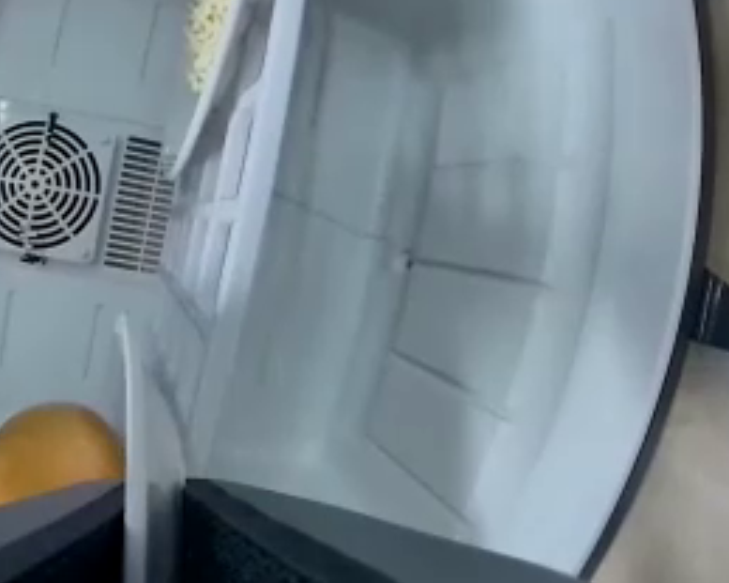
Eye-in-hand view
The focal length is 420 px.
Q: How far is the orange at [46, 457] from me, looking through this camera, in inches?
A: approx. 4.3 in
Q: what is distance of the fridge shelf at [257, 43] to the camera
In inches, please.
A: approx. 4.3 in
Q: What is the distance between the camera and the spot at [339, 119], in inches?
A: approx. 11.6 in
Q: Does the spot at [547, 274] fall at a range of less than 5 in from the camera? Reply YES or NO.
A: NO
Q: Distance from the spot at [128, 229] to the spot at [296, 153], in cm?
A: approx. 12.4 cm
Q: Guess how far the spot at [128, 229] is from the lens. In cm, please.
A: approx. 22.8 cm
